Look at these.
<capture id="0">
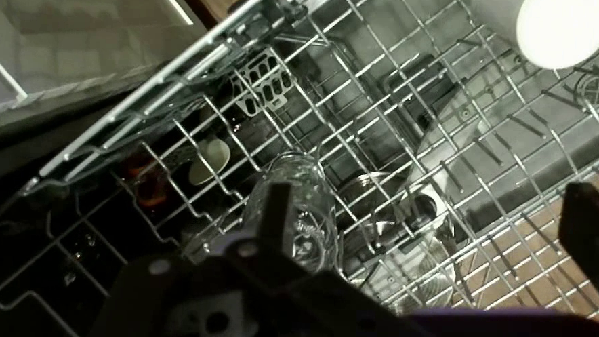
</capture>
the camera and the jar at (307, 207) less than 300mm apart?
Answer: No
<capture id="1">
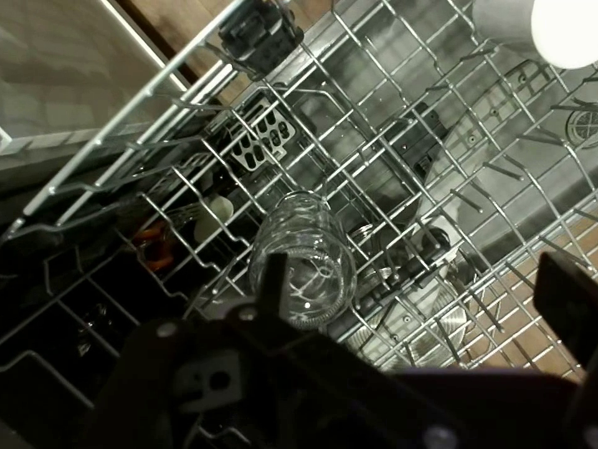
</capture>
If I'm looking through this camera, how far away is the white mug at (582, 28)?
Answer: 313mm
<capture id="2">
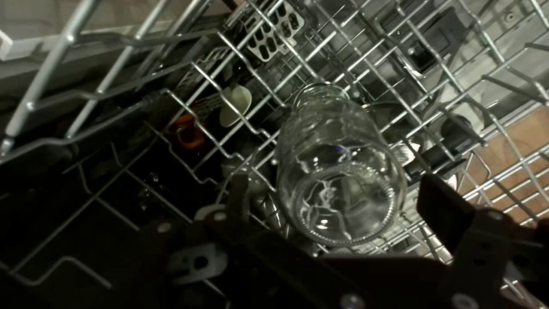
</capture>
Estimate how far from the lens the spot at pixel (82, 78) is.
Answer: 308mm
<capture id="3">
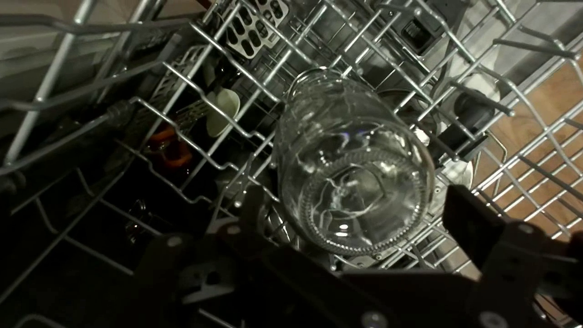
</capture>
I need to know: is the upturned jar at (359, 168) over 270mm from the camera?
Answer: No
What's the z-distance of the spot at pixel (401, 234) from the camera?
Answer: 157mm
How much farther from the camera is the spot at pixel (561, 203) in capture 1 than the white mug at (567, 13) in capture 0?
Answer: 476mm
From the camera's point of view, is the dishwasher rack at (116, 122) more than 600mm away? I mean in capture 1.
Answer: No
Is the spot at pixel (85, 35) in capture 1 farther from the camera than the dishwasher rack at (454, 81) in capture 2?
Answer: Yes
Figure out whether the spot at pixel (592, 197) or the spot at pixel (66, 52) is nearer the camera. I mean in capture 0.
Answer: The spot at pixel (592, 197)
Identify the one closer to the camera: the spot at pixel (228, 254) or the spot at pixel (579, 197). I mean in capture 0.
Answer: The spot at pixel (228, 254)
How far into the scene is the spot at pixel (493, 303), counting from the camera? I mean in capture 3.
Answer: 74mm
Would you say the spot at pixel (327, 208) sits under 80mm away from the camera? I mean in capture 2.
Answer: No
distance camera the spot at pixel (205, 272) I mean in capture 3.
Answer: 111mm
